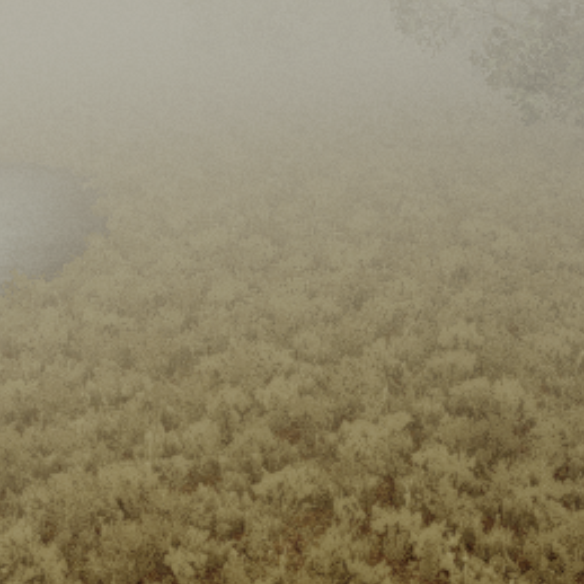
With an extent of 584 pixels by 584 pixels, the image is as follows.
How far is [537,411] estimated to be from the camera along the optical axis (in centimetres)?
898

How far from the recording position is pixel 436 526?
6491 millimetres

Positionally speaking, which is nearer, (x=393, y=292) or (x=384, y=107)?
(x=393, y=292)

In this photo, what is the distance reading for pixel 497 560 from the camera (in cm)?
639

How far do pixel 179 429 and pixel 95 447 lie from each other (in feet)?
3.31

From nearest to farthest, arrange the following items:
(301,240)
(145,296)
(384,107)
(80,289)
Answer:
1. (145,296)
2. (80,289)
3. (301,240)
4. (384,107)

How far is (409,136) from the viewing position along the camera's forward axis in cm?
2578

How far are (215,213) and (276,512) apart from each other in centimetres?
1113

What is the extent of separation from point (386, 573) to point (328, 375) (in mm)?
3805

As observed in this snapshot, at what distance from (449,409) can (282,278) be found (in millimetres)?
5020

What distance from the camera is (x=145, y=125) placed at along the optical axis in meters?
30.5

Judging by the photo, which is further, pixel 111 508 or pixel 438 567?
pixel 111 508

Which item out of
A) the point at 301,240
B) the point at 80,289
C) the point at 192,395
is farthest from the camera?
the point at 301,240

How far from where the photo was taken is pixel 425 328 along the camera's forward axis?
36.4ft

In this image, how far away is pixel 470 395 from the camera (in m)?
9.19

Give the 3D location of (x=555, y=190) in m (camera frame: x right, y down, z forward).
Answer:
(6.85, -2.53, 19.64)

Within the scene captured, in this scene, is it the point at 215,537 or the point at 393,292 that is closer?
the point at 215,537

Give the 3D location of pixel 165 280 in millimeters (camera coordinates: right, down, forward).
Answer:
(-2274, -147, 12890)

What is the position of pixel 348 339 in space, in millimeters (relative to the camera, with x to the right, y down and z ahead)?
(793, 726, 10418)

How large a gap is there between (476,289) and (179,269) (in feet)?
17.8

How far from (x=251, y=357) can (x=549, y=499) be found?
4098 mm

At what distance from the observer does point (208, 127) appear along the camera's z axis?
1126 inches

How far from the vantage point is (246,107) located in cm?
3295
